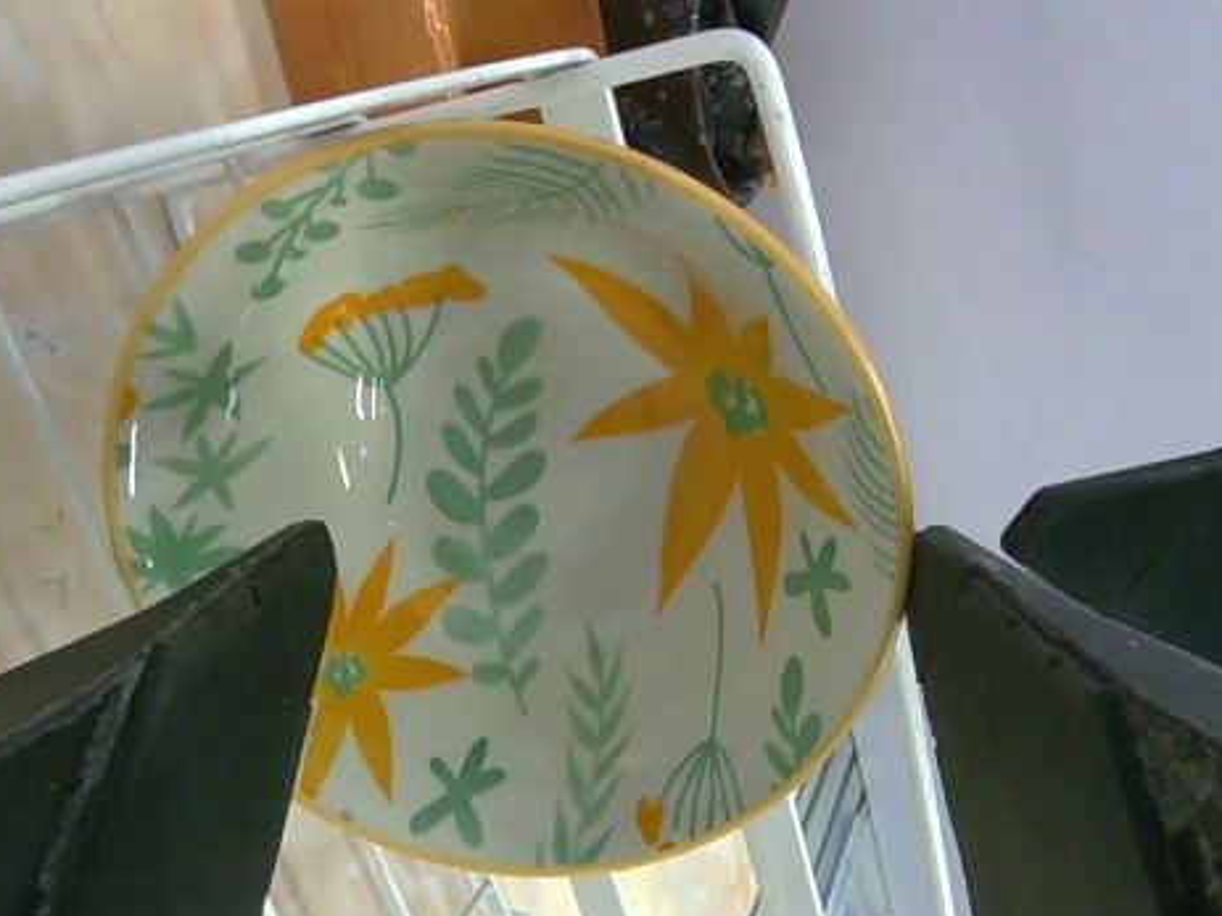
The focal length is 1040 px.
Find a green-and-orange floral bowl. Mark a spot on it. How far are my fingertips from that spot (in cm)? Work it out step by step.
Where the fingertips would meet: at (619, 554), depth ≈ 14.9 cm
Green-and-orange floral bowl: at (508, 500), depth ≈ 18.8 cm
Ahead = object depth - fingertip depth = 18.8 - 14.9 = 3.9 cm
Right of the fingertips ≈ -2.0 cm
Down from the fingertips ≈ -0.5 cm
Straight-line distance = √(ahead² + right² + down²) = √(3.9² + (-2.0)² + (-0.5)²) = 4.4 cm
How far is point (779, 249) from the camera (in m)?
0.140
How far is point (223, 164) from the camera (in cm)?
23.6
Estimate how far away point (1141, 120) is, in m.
0.441
